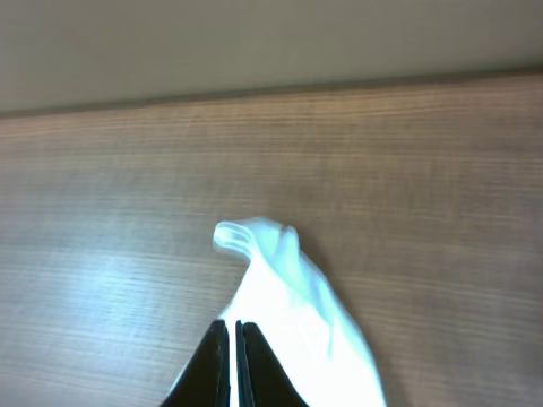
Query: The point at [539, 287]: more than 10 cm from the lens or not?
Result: Yes.
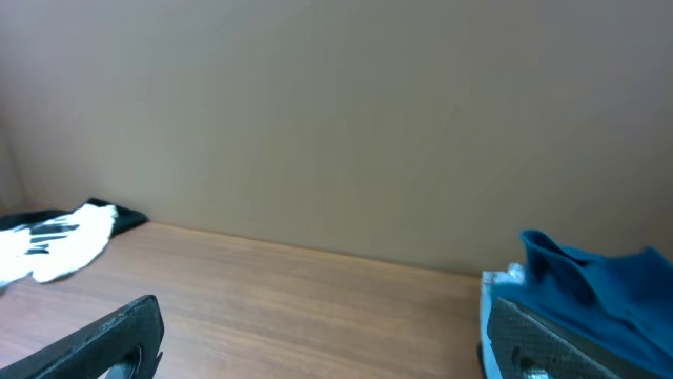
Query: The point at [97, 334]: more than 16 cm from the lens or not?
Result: No.
